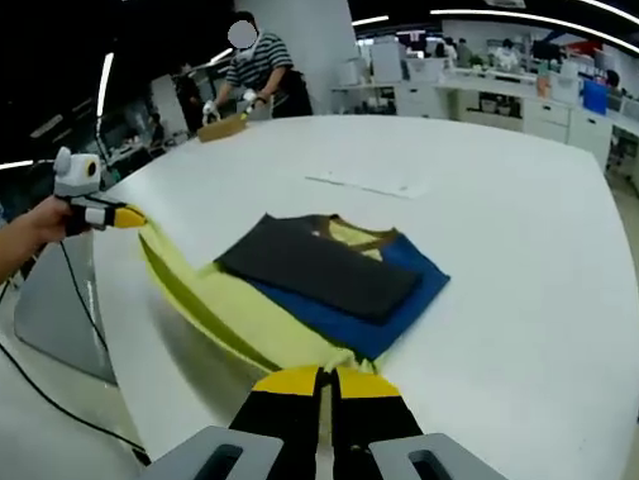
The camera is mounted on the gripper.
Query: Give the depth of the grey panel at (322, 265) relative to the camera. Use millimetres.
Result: Roughly 365 mm.
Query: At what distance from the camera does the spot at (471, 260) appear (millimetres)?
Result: Roughly 316 mm.
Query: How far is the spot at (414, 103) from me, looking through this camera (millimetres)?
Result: Roughly 1997 mm.
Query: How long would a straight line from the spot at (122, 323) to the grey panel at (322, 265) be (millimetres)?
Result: Roughly 368 mm.
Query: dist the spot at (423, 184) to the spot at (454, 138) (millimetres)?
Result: Roughly 322 mm.
